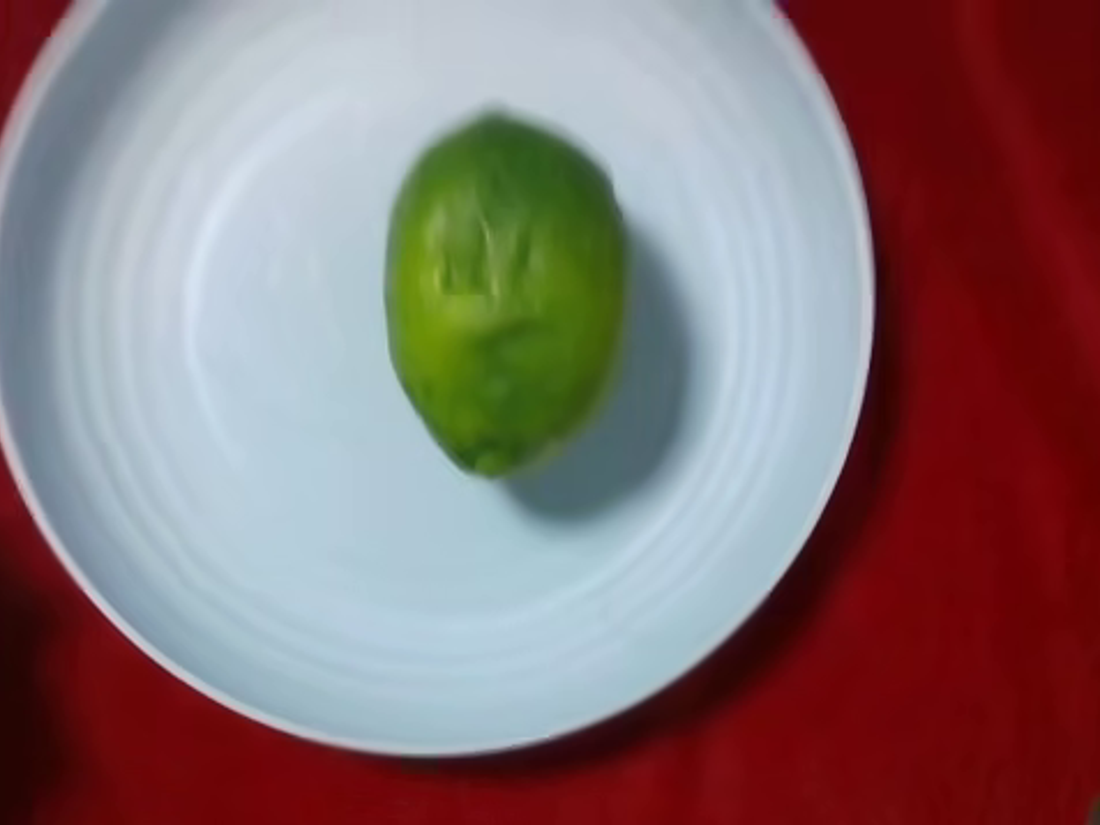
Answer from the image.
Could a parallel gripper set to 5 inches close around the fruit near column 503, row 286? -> yep
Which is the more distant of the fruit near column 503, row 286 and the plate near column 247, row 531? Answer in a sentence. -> Out of the fruit near column 503, row 286 and the plate near column 247, row 531, the one further from the camera is the plate.
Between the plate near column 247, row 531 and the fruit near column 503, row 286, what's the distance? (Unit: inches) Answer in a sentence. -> Measured in 3D, the distance from the plate near column 247, row 531 to the fruit near column 503, row 286 is 4.2 inches.
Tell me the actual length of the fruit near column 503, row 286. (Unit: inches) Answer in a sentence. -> In the real world, the longest dimension of the fruit near column 503, row 286 is about 3.4 inches.
